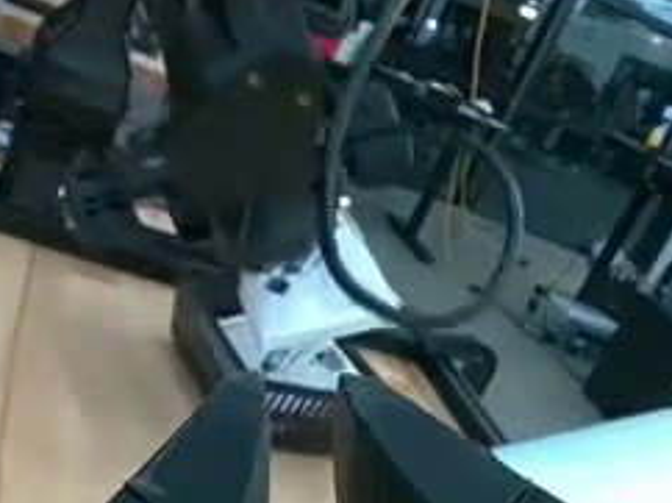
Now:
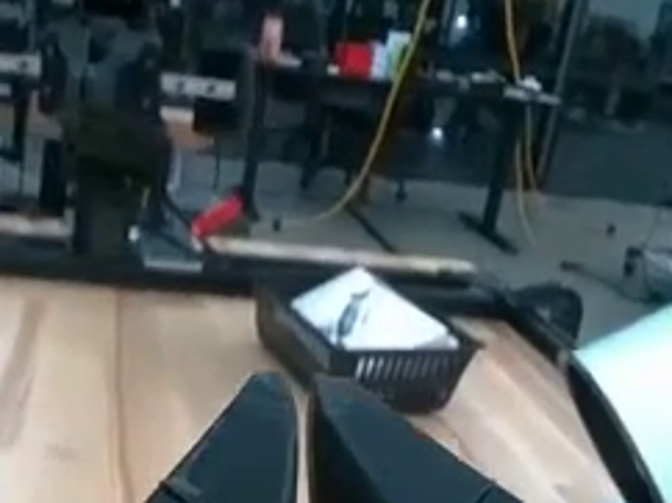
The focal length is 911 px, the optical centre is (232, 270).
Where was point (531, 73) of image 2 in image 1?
[487, 95]
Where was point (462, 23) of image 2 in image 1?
[432, 27]
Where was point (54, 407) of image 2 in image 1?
out of view
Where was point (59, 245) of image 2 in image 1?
out of view
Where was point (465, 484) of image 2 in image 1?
on the gripper
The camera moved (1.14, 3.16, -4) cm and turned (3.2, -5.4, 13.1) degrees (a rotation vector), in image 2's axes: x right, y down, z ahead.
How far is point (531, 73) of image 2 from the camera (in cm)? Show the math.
Same point in image 1: (487, 95)
Lens distortion: small
Without the rotation = (487, 95) rotated by (-3.2, 5.4, -13.1) degrees = (536, 79)
Parallax in y = 79 - 73 = 6 px, too small to triangulate
Depth by eye ≈ 449.5 cm
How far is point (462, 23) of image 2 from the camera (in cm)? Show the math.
Same point in image 1: (432, 27)
Lens distortion: small
Without the rotation = (432, 27) rotated by (-3.2, 5.4, -13.1) degrees = (464, 27)
Parallax in y = 27 - 23 = 4 px, too small to triangulate
Depth by eye ≈ 439.1 cm
